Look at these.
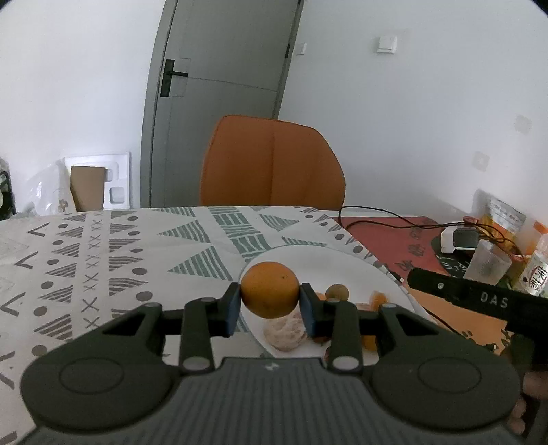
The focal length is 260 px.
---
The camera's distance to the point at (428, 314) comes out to 28 centimetres.
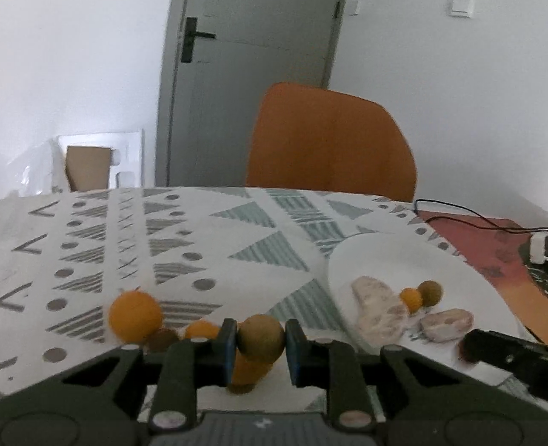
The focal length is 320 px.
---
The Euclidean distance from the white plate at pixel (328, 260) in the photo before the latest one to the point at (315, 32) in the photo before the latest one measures 149 centimetres.
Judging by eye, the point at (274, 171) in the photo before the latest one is 76 centimetres from the camera.
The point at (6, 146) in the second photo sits 114 centimetres from the camera.
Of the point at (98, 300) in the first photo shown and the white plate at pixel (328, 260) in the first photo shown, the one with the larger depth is the white plate at pixel (328, 260) in the first photo shown.
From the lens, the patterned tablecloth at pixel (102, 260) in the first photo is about 27 centimetres away.
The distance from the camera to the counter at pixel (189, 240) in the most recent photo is 31 centimetres.
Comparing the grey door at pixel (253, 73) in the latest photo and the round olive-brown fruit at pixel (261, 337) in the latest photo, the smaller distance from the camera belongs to the round olive-brown fruit.
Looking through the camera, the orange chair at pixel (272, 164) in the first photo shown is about 75 centimetres away.
